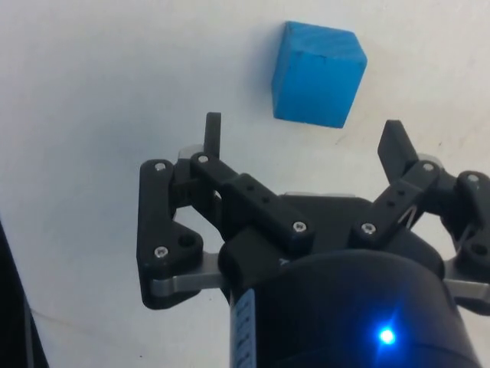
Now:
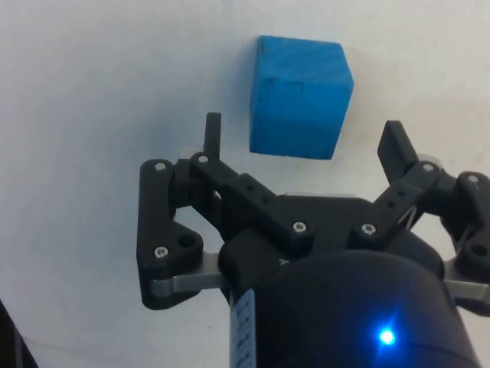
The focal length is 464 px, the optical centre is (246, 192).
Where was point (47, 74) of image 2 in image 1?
[97, 44]
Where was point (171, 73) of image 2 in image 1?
[206, 50]
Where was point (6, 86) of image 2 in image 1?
[59, 52]
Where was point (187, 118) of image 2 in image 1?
[215, 92]
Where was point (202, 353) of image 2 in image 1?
[200, 329]
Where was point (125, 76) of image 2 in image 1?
[166, 50]
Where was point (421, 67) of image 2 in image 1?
[420, 58]
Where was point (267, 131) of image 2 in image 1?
[291, 99]
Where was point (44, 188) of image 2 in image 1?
[78, 151]
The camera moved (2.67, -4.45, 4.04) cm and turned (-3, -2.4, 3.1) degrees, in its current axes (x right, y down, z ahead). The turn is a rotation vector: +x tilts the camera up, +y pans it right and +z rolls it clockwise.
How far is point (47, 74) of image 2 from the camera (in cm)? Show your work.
Same point in image 1: (97, 44)
Lens distortion: small
Without the rotation = (97, 44) rotated by (3, 2.4, -3.1) degrees = (107, 27)
Disparity in x = 107 - 47 = 60 px
Pixels from centre = 107 - 246 = -139 px
Depth = (focal length · move right - pixels from centre · move ahead) / disparity = (464 · 2.67 - (-139) · 4.04) / 60 = (1238.88 - (-561.56)) / 60 = 1800.44 / 60 = 30.0 cm
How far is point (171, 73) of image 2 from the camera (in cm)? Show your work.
Same point in image 1: (206, 50)
Lens distortion: small
Without the rotation = (206, 50) rotated by (3, 2.4, -3.1) degrees = (217, 25)
Disparity in y = 25 - 73 = -48 px
Pixels from centre = 25 - 192 = -167 px
Depth = (focal length · move down - pixels from centre · move ahead) / disparity = (464 · (-4.45) - (-167) · 4.04) / (-48) = (-2064.8 - (-674.68)) / (-48) = -1390.12 / (-48) = 29.0 cm
